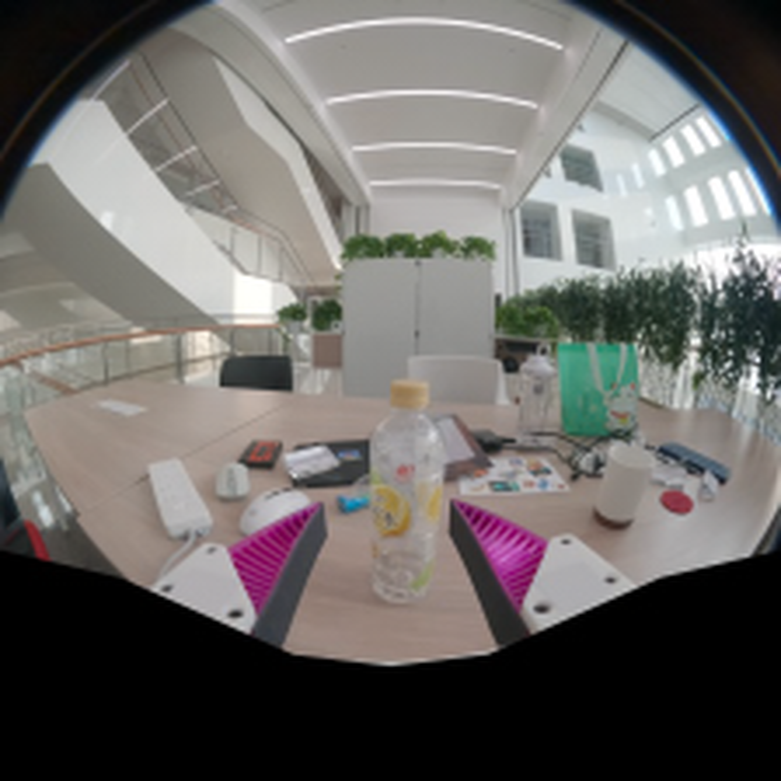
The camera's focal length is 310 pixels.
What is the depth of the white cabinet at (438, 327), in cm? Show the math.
Physical size ≈ 154.0 cm
Edges: (346, 327), (493, 327)
Apparent size = 493 − 346 = 147 px
Distance = focal length × physical size ÷ apparent size = 310 × 154.0 ÷ 147 = 324.8 cm
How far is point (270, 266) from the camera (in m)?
5.601
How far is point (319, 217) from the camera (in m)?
6.217
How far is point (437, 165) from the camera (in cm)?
645.9
